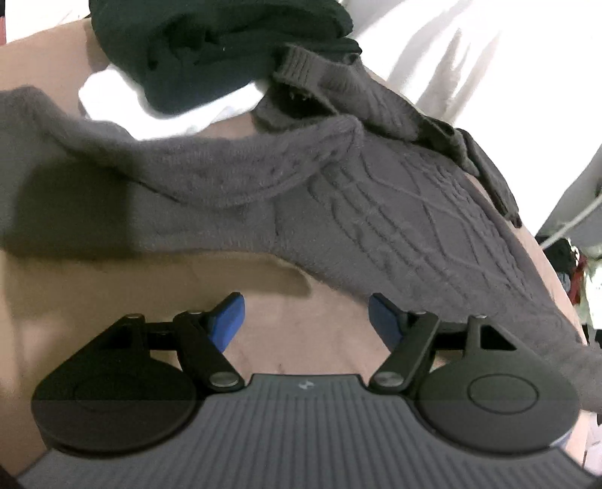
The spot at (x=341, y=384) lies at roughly 6.2 centimeters from the camera.
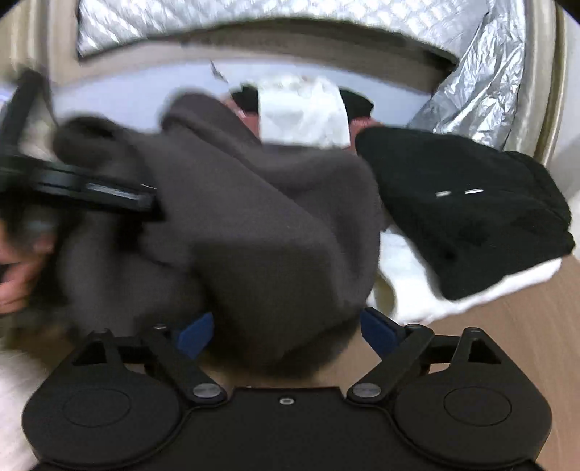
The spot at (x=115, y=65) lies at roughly 70.2 centimeters from the camera.
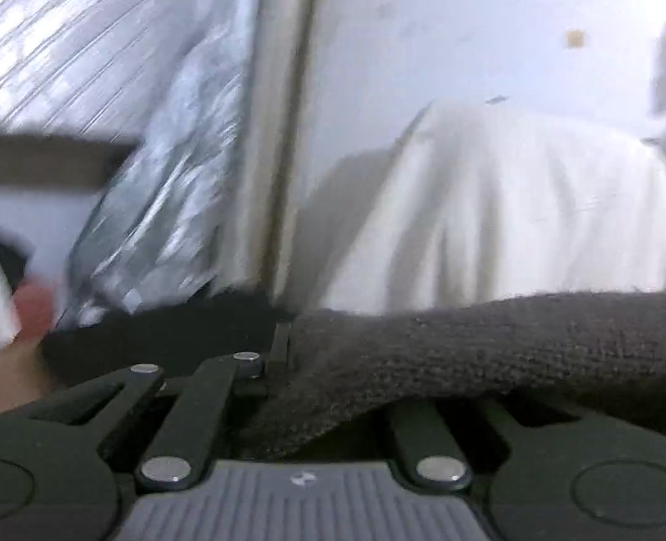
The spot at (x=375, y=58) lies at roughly 163.9 centimeters from the camera.
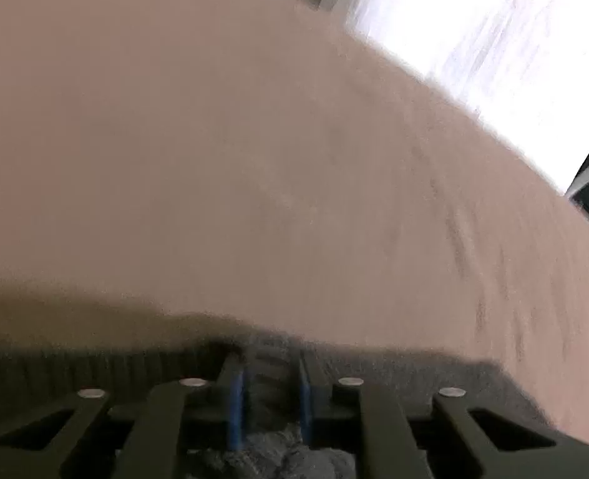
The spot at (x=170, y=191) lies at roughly 21.1 centimeters from the camera.
